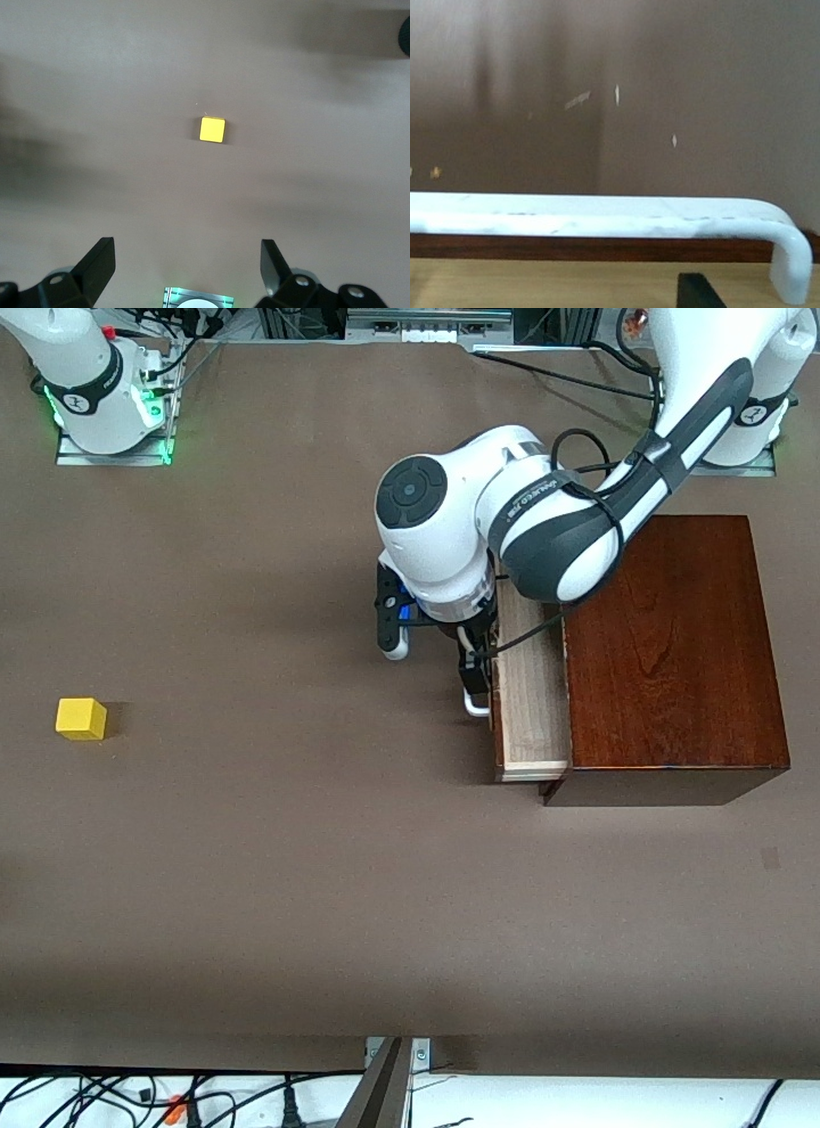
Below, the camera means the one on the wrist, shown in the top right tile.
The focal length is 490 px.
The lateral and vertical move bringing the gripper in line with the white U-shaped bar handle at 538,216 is 0.1 centimetres to the right and 2.4 centimetres up.
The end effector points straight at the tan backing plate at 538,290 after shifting 0.0 centimetres to the right and 0.9 centimetres down.
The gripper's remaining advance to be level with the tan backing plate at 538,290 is 1.2 centimetres.
